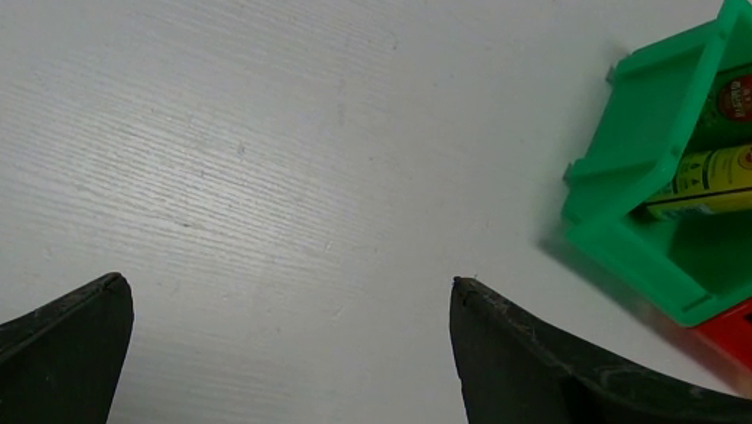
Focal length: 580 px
Which direction, left or right, aligns the end effector with the green bin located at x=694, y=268? -> right
How far is the green bin beyond where the jaws currently end, along the gripper axis? -> approx. 15.0 cm
